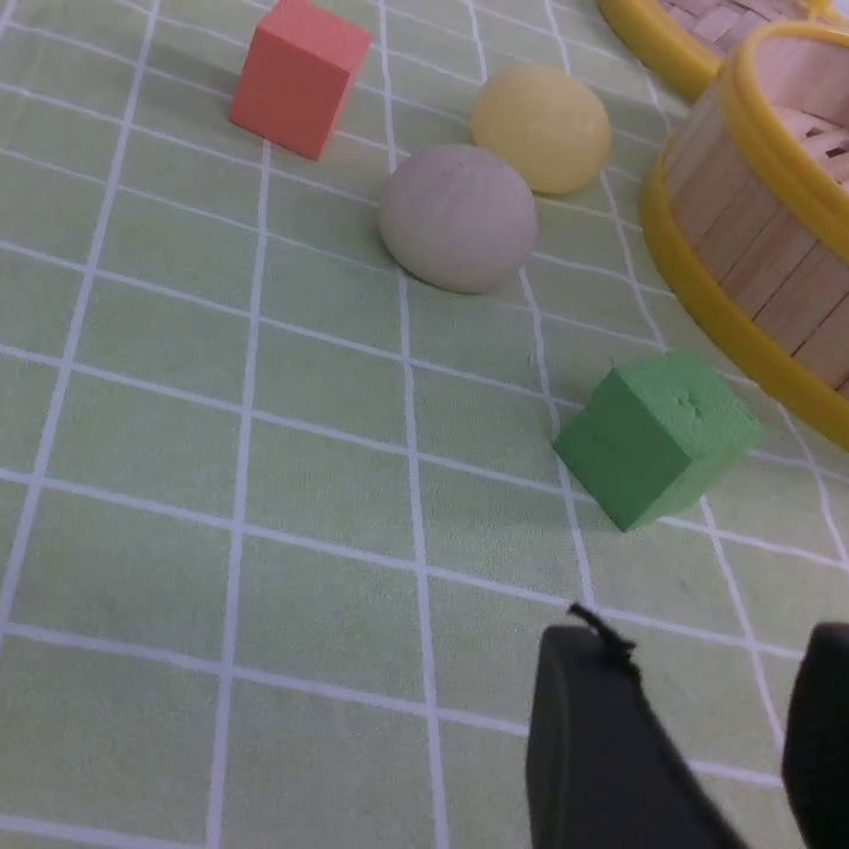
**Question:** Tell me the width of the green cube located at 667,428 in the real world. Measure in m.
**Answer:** Approx. 0.048 metres.

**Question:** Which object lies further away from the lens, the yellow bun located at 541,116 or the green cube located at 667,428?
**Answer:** The yellow bun.

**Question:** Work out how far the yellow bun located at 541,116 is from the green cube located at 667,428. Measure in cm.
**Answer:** Approx. 15.7 centimetres.

